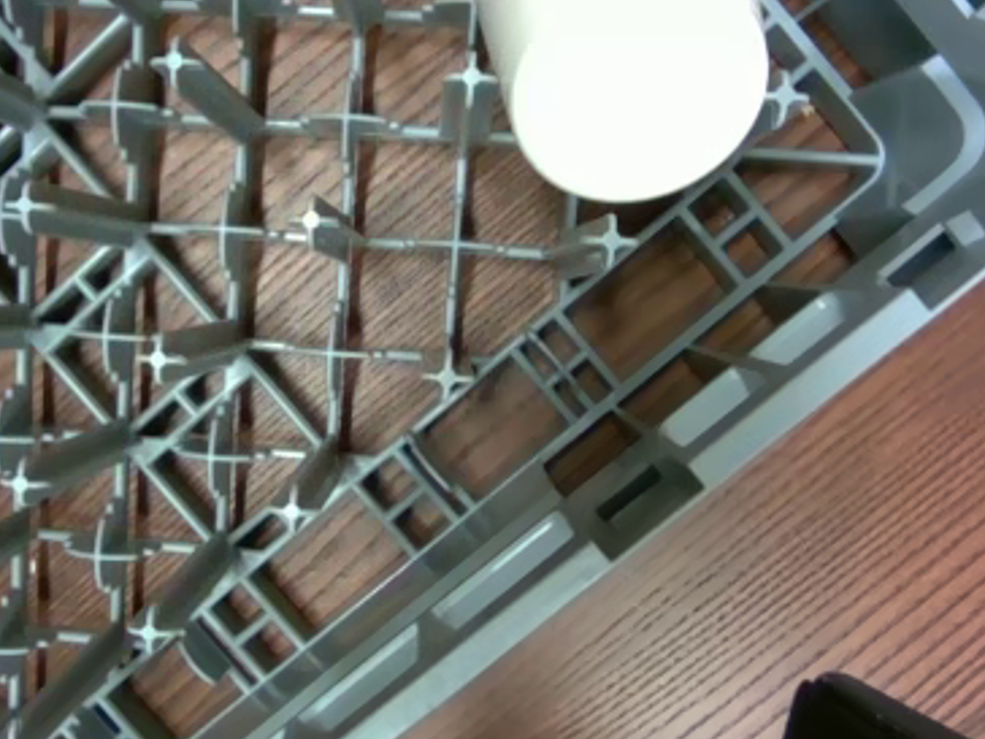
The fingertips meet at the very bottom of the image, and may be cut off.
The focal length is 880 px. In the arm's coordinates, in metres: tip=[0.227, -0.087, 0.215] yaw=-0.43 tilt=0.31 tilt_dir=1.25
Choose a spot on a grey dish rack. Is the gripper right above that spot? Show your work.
Grey dish rack: pixel (972, 101)
Going straight down, the gripper lands at: (400, 425)
Offset right in the image ≈ 0.155 m
Offset up in the image ≈ 0.097 m
Image right, in the arm's axes = (cos(yaw), sin(yaw)) = (cos(-0.43), sin(-0.43)) = (0.909, -0.417)
Image up, in the arm's axes = (-sin(yaw), cos(yaw)) = (0.417, 0.909)
Move = offset right × image right + offset up × image up = 0.155 × (0.909, -0.417) + 0.097 × (0.417, 0.909) = (0.181, 0.024) m
New position = tip + move = (0.227, -0.087) + (0.181, 0.024) = (0.408, -0.063) m
Distance to move = √(0.181² + 0.024²) = 0.183 m
Lined up (within 0.02 m)? 0.183 ≥ 0.02, so no
